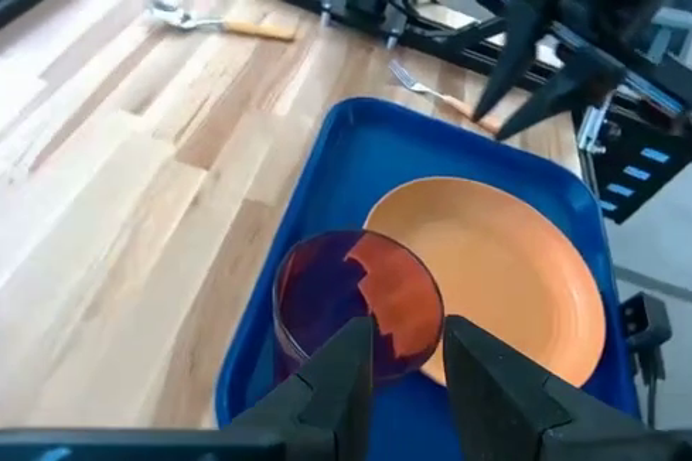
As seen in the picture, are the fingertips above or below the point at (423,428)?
above
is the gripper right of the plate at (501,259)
no
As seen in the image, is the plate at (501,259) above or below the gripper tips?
above
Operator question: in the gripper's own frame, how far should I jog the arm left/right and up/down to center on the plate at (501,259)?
13.3 cm right / 11.8 cm down
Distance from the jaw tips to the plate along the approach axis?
around 38.0 cm
